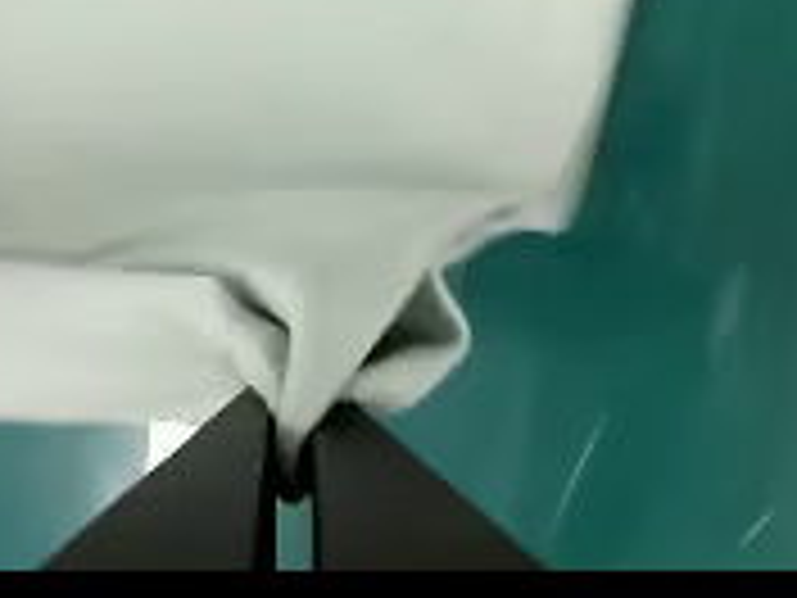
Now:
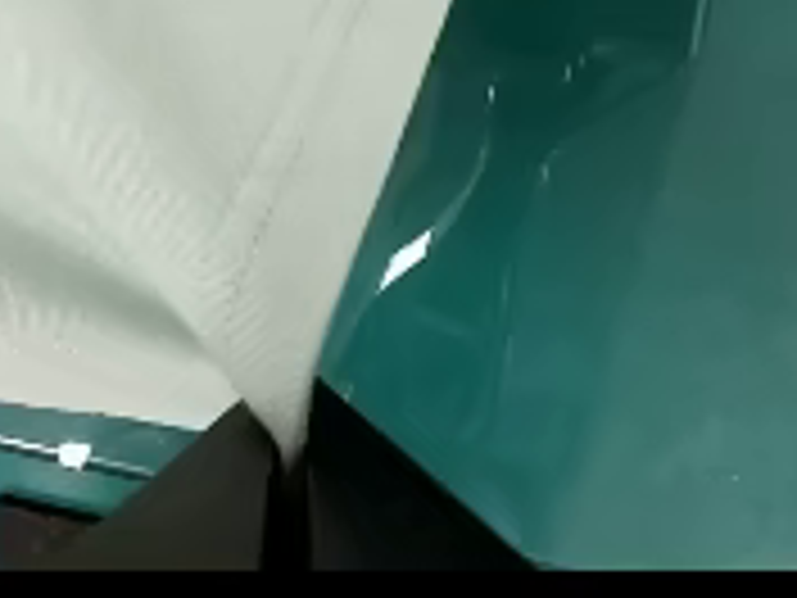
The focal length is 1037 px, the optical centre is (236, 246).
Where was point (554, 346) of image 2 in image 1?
out of view
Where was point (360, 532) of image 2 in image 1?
on the gripper
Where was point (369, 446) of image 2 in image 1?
on the gripper
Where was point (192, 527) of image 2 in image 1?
on the gripper
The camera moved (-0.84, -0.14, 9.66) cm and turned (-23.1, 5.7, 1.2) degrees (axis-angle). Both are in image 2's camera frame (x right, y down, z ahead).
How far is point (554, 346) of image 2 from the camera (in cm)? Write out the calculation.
Match in image 1: out of view, so can't triangulate
Depth ~ 28.4 cm
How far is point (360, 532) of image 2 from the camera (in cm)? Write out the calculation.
Match in image 1: it moves with the camera, so can't triangulate
Depth ~ 11.2 cm
